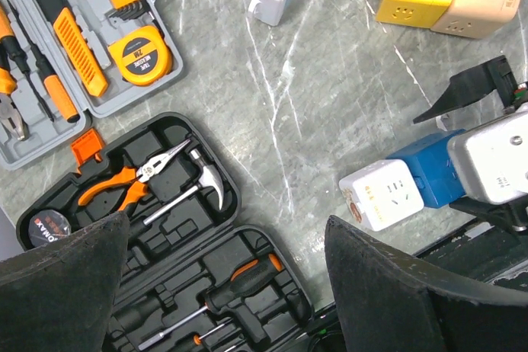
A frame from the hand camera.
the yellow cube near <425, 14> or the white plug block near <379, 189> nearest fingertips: white plug block
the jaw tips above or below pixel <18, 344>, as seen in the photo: above
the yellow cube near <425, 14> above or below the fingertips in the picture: above
